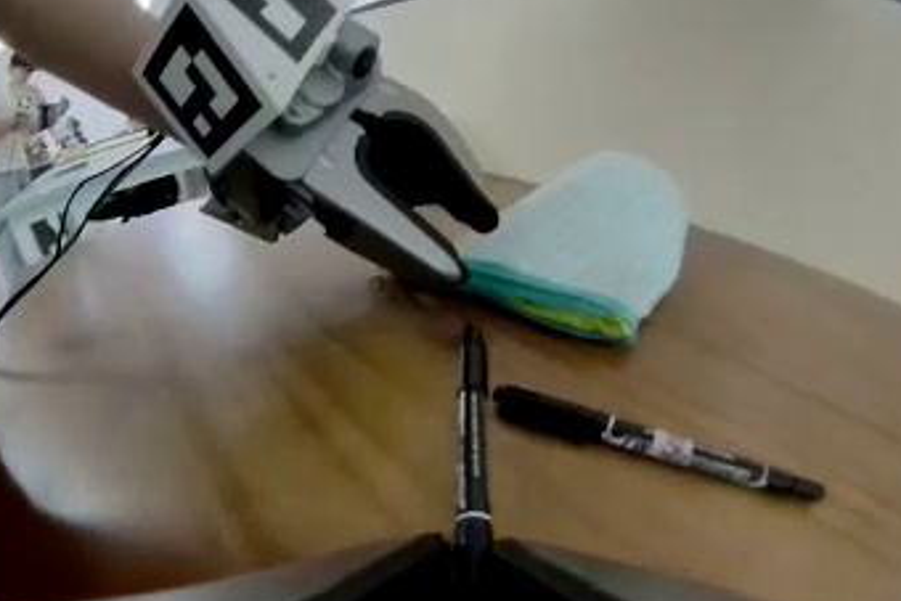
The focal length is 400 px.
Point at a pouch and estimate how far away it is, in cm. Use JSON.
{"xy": [592, 250], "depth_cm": 24.1}
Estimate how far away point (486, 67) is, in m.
0.474
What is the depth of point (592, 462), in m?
0.148
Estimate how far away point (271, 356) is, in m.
0.198
